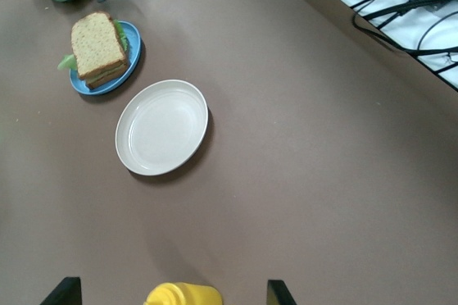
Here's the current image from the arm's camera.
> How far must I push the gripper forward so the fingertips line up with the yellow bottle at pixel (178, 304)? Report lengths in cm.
17.9
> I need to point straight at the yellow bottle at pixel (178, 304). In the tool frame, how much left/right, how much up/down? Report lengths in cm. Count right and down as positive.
(-1.0, 11.1)
